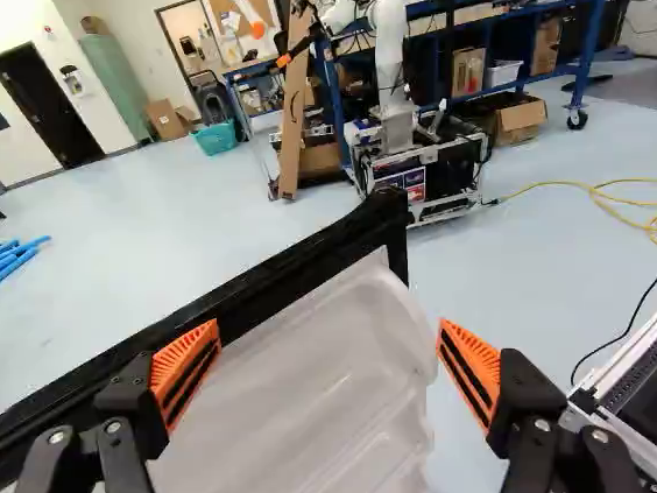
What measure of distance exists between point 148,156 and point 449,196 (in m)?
5.14

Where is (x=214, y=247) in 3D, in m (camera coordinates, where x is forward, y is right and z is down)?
(1.883, -0.769, 0.012)

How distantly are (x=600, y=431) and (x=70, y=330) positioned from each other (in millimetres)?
2061

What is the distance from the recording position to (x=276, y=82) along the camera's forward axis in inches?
165.44

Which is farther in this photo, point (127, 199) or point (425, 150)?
point (127, 199)

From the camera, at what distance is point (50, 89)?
4.76 metres

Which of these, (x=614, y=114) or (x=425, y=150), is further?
(x=614, y=114)

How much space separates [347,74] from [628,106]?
2490mm

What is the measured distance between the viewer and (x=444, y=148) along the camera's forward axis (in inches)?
51.30

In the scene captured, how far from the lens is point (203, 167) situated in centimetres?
355.6

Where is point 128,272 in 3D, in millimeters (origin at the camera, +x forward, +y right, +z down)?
(1844, -1345, 175)

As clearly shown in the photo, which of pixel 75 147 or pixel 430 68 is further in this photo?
pixel 75 147

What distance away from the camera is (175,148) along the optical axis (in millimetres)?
4883

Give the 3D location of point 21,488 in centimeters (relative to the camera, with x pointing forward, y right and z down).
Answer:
(7.6, -9.6, 7.5)

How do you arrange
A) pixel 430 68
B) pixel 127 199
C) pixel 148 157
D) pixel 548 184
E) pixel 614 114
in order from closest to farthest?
pixel 548 184 < pixel 430 68 < pixel 614 114 < pixel 127 199 < pixel 148 157

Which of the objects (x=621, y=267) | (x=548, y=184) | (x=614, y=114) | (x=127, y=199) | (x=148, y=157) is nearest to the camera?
(x=621, y=267)

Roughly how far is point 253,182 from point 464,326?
230.3 cm

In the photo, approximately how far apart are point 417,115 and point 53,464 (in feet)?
5.73

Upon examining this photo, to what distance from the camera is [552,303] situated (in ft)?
3.33

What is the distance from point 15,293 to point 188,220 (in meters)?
1.31

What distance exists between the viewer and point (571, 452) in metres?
0.10

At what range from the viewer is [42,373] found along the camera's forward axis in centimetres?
122.1

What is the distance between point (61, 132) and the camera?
16.736ft
